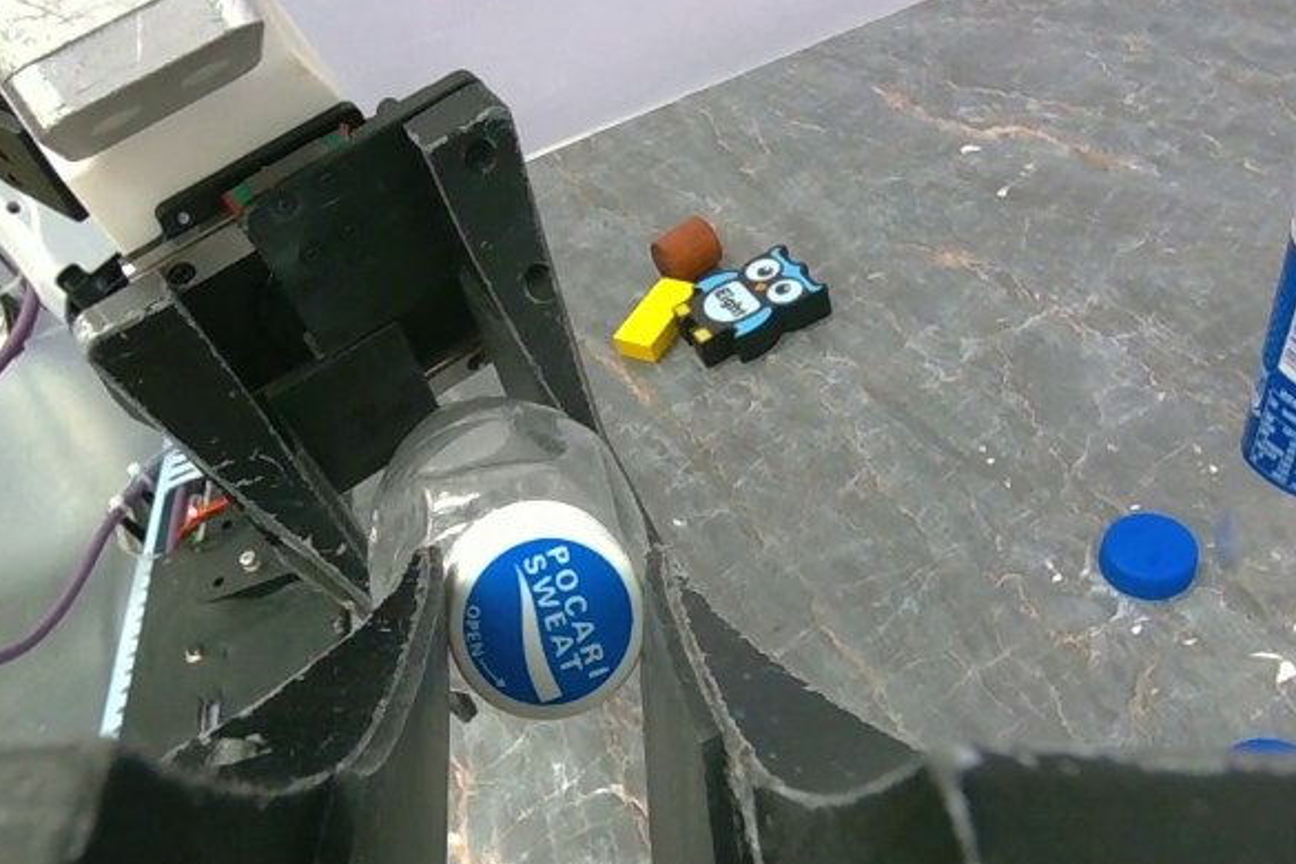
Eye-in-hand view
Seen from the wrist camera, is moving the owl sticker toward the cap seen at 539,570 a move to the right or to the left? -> left
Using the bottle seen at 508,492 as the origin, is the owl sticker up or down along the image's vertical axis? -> up
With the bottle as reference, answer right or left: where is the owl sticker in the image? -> right
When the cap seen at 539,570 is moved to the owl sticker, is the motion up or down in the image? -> up
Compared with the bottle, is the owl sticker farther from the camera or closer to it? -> farther
